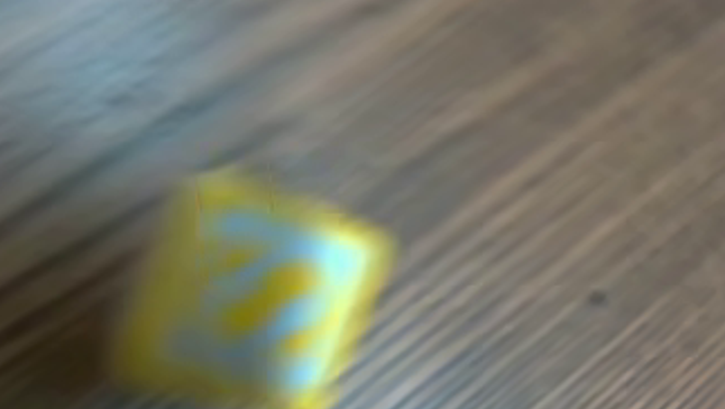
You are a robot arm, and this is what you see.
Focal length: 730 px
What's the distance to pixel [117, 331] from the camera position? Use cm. 12.3
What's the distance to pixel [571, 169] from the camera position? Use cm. 15.4
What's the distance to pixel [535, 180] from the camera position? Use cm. 15.1
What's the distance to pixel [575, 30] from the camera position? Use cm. 15.5
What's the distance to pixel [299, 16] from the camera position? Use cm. 13.5
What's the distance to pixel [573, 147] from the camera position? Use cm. 15.4
